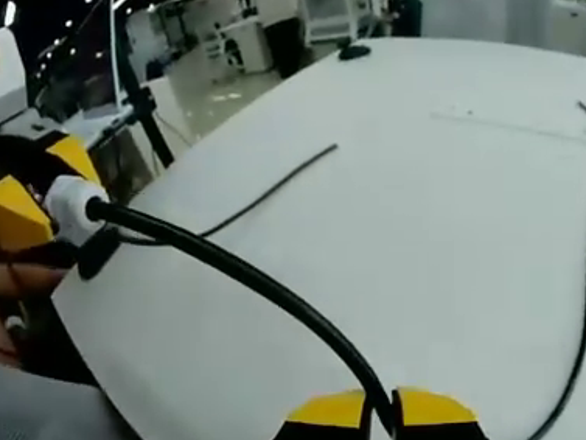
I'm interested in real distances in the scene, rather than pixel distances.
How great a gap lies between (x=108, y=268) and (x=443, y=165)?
1.632ft

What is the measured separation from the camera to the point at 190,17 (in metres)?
4.744

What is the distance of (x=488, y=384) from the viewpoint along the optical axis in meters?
0.180

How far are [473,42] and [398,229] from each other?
86.4cm

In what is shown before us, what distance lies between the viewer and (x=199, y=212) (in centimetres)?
46.4

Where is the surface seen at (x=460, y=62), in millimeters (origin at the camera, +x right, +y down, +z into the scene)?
(391, -397, 667)

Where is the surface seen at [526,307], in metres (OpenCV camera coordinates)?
(0.185, 0.072, 0.210)

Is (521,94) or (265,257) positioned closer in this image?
(265,257)

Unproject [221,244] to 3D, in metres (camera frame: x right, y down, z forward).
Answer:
(-0.087, 0.029, 0.391)

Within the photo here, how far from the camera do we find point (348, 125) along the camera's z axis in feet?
1.747

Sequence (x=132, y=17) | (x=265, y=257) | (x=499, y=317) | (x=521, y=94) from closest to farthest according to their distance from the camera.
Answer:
1. (x=499, y=317)
2. (x=265, y=257)
3. (x=521, y=94)
4. (x=132, y=17)

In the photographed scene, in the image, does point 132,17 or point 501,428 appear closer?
point 501,428

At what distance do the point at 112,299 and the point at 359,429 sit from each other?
1.355 feet

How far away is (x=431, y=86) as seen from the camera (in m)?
0.582

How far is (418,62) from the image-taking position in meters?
0.718

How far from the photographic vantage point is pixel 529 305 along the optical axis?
210 mm

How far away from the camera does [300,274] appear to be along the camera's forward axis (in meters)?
0.320

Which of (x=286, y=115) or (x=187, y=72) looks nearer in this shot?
(x=286, y=115)

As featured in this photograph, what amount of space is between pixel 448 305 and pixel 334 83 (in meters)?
0.624

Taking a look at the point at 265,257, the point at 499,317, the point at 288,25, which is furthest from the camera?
the point at 288,25

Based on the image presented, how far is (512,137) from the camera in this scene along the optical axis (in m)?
0.385

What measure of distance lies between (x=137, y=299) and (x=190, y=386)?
155 millimetres

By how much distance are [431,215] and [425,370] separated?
0.171m
